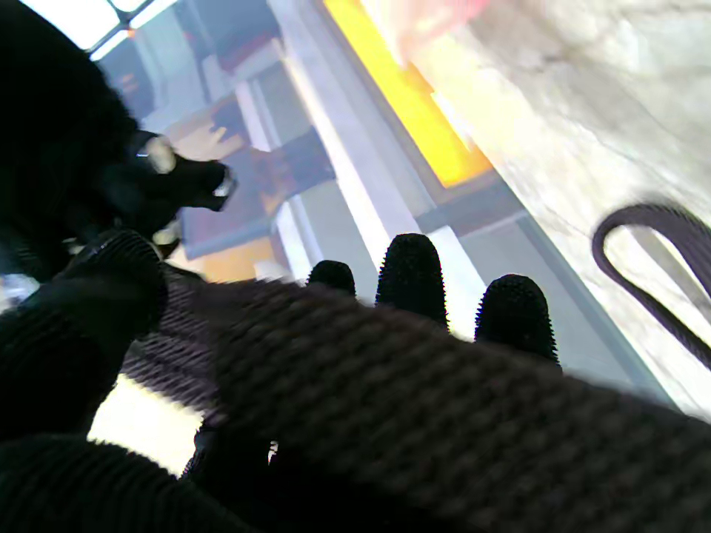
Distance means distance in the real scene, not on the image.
Based on this photo, what's the distance between point (275, 78) and point (668, 304)? Tell me briefly.
It comes to 65.6 centimeters.
Which object has the greater depth, point (351, 40) or point (329, 144)? Tell me briefly.
Point (351, 40) is further away.
How far does the camera sit from point (668, 304)? Tell me briefly.
That's 30.4 centimeters.
Checking: how far is point (332, 186) from point (330, 202)? Tell me briefly.
Estimated: 2.7 centimeters.
I need to know: is point (275, 78) nearer the camera than point (332, 186) is? Yes or no?
No.
What's the distance from my viewpoint to point (330, 202)? Tell me briefly.
55.8 centimeters.
Could you estimate how far point (358, 212) is from the camera? Tell me briefly.
Approximately 53.9 centimeters.
Now find how far point (351, 40) is from point (358, 212). Tell me briefly.
Straight line: 35.3 centimeters.
